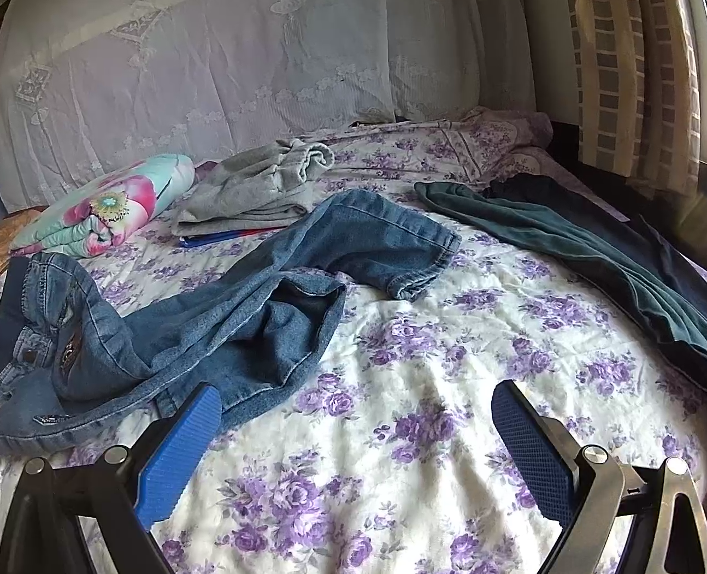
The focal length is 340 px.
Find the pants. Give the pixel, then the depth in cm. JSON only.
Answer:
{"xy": [225, 322], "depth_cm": 22.7}

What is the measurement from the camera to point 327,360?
26.9 cm

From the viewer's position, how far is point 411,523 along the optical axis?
0.473 ft

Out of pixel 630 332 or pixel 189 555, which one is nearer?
pixel 189 555

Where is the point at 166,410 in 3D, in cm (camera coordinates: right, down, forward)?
(-14.0, 9.3, 21.3)

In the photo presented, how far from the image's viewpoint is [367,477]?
6.84 inches

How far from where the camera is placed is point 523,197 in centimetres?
57.6

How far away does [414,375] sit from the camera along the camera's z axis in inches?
9.56

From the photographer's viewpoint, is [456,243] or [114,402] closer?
[114,402]

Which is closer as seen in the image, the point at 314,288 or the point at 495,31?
the point at 314,288

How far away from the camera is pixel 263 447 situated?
19.3 cm

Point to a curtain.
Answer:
(629,54)

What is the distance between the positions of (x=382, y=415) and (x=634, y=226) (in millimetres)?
537

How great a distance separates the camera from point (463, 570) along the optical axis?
0.382 ft

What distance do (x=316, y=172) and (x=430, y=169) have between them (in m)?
0.33

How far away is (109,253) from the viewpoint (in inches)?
20.35

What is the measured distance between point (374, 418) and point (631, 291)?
0.29m

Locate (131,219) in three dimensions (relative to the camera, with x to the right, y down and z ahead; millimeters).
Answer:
(-460, -140, 579)

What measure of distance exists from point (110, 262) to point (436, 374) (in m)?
0.56
